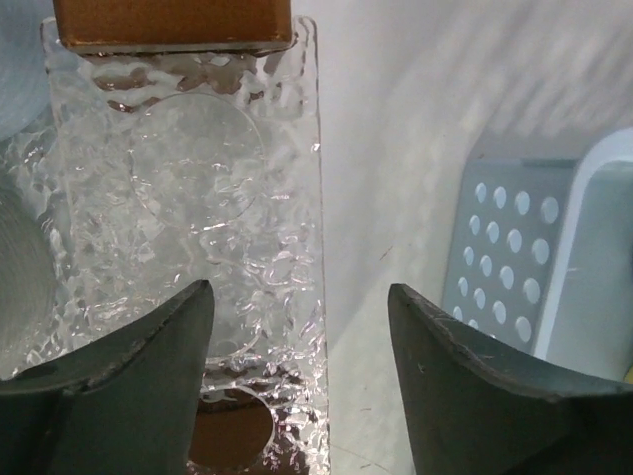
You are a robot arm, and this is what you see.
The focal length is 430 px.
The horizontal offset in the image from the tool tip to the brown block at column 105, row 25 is 5 cm to the left.
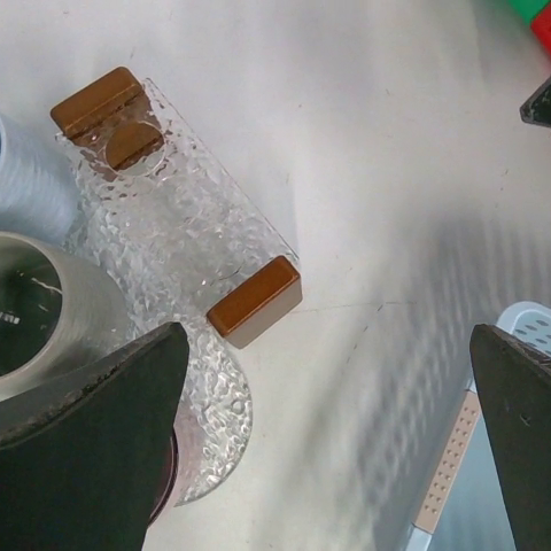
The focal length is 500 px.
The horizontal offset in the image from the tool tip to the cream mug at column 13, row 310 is 23 cm to the left.
